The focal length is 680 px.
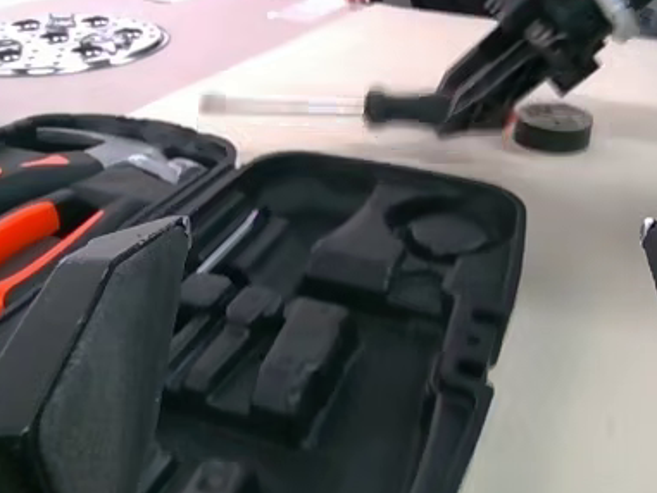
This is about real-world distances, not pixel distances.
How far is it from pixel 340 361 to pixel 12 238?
14.4cm

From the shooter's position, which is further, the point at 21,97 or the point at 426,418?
the point at 21,97

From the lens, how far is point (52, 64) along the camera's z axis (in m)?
0.553

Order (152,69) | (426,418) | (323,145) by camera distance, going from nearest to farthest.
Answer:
1. (426,418)
2. (323,145)
3. (152,69)

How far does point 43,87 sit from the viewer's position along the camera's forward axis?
0.518m

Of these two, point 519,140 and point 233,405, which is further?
point 519,140

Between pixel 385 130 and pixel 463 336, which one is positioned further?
pixel 385 130

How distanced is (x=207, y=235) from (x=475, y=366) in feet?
0.425

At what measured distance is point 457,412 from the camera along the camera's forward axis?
19.7 centimetres

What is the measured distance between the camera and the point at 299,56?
1.943 ft

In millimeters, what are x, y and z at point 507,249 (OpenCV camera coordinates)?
(73, 1, 274)

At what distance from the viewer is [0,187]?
0.987ft

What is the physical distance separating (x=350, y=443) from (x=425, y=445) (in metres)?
0.027

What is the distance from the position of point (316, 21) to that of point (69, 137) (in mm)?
430

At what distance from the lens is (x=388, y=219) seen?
30.5 cm

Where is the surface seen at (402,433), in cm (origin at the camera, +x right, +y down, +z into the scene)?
(2.3, 5.7, 21.1)

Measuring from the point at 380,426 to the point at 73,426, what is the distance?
15.5cm

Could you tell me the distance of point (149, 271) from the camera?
8.8 cm

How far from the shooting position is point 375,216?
301mm

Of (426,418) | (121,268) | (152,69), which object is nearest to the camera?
(121,268)

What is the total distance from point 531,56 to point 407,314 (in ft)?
0.551

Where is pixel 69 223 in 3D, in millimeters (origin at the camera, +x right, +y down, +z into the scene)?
(-111, -10, 297)

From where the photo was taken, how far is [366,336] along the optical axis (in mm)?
249
